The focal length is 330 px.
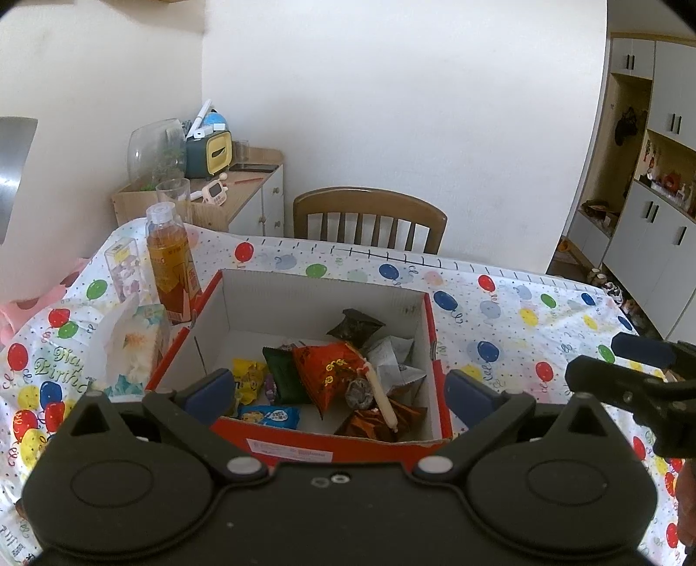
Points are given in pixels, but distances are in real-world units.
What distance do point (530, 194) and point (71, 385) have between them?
61.19 inches

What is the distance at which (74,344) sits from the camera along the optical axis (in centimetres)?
36.6

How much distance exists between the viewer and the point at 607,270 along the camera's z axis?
206.0 centimetres

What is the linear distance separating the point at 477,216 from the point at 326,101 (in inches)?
30.19

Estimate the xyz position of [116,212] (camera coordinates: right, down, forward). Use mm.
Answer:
(-590, -218, 676)

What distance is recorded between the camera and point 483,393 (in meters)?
0.103

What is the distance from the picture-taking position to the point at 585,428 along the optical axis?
6.5cm

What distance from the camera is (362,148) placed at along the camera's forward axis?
1140 mm

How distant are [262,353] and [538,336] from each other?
470 millimetres

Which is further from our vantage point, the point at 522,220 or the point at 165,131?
the point at 522,220

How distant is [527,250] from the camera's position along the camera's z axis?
1332mm

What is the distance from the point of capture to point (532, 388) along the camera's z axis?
1.369 ft

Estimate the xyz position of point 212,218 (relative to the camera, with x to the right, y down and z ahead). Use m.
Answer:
(-0.298, -0.180, 0.691)

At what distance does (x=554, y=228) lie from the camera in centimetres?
124.6

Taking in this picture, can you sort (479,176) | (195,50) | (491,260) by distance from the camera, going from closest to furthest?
(195,50) → (479,176) → (491,260)

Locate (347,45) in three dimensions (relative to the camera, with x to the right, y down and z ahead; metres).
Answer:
(0.018, -0.889, 0.899)

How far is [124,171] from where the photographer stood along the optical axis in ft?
2.264

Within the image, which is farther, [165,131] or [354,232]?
[354,232]

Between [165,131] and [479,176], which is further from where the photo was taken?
[479,176]

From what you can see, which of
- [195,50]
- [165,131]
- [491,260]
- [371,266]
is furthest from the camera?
[491,260]

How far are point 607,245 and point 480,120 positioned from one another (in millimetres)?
1981

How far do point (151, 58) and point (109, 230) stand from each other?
533mm

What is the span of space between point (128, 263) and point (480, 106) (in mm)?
1214
